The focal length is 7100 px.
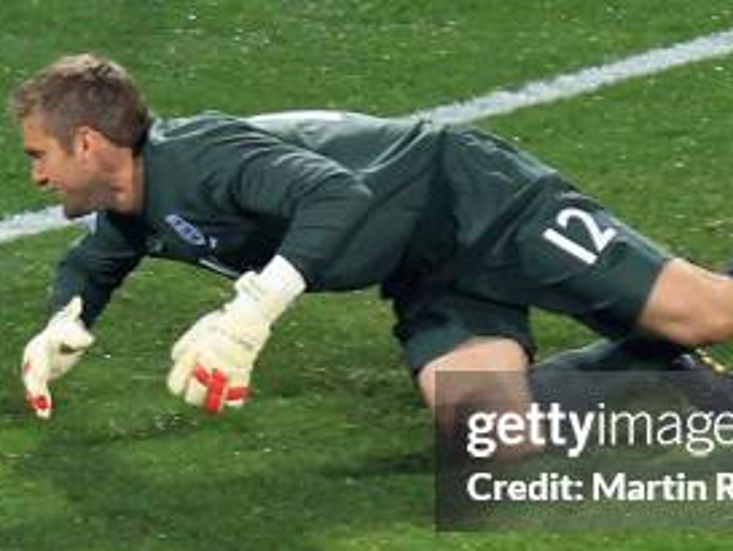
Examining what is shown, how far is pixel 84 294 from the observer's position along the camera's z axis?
1748cm

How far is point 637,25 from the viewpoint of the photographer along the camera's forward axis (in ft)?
74.0

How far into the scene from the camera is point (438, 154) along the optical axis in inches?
673

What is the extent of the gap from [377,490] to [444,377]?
0.32 m

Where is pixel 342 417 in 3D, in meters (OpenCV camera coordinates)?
(-0.06, 0.36, 17.88)

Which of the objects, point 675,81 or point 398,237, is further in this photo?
point 675,81

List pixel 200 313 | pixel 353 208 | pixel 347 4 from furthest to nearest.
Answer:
1. pixel 347 4
2. pixel 200 313
3. pixel 353 208

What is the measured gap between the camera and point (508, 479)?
16786 mm

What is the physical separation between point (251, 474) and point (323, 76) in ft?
16.0

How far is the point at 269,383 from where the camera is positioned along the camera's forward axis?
18296 mm

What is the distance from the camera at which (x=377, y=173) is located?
663 inches

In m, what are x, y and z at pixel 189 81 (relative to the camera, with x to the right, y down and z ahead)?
(-0.54, -0.59, 21.82)

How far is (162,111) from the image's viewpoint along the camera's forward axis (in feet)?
70.1

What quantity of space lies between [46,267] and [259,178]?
3.39 meters

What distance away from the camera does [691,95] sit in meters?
21.5

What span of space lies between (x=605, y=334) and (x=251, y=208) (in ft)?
4.08

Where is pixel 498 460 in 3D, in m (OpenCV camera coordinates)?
(0.31, 0.44, 16.94)

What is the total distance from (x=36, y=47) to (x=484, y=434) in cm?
575

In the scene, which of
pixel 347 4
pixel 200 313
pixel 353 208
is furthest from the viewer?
pixel 347 4

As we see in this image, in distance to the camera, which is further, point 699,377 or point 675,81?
point 675,81

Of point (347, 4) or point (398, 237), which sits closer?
point (398, 237)

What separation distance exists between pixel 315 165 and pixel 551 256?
783 millimetres

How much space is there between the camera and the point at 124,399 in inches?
715
